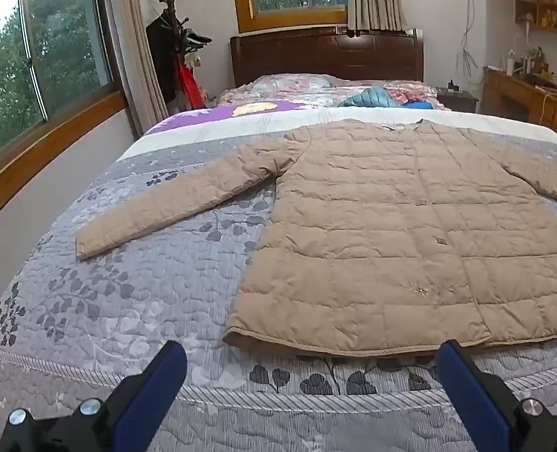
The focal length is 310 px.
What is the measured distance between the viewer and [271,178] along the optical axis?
567 mm

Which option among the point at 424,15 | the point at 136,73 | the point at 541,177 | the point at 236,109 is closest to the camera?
the point at 541,177

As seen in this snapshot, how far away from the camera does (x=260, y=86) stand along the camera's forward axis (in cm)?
244.3

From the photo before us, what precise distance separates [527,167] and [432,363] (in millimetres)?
511

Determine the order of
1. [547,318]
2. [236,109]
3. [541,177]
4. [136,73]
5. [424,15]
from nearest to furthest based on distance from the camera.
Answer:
1. [547,318]
2. [541,177]
3. [236,109]
4. [136,73]
5. [424,15]

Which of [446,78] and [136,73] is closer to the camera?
[136,73]

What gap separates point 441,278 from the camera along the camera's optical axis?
11.99 inches

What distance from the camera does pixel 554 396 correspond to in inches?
6.95

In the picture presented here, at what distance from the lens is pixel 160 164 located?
2.304ft

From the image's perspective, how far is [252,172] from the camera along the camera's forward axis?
55.2 cm

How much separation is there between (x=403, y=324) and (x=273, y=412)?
0.153 m

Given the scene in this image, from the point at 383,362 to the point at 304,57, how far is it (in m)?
2.911

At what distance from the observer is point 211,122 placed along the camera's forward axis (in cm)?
91.8

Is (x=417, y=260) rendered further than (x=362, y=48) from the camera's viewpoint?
No

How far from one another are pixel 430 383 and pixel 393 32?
3.017 metres

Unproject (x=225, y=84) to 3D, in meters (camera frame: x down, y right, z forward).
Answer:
(-1.441, -0.567, 2.831)

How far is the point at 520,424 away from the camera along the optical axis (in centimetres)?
4.6

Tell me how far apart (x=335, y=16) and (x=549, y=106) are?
79.01 inches

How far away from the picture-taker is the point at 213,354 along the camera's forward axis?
298 millimetres

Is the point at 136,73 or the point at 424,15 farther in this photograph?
the point at 424,15

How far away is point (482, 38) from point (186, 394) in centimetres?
351.8

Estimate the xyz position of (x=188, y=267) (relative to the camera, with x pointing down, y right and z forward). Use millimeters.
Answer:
(55, -125, 407)

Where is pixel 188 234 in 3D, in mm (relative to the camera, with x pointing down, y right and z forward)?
(11, -143, 467)
